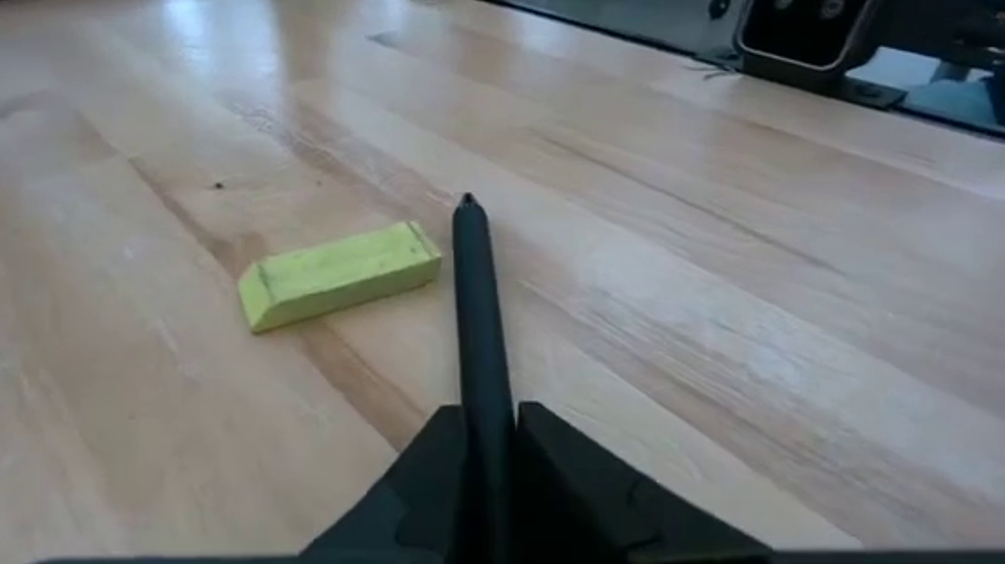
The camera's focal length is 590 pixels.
**Question:** I'm curious how long the small yellow-green eraser seen at (x=309, y=282) is. No need to be exact.
**Answer:** Around 5 cm

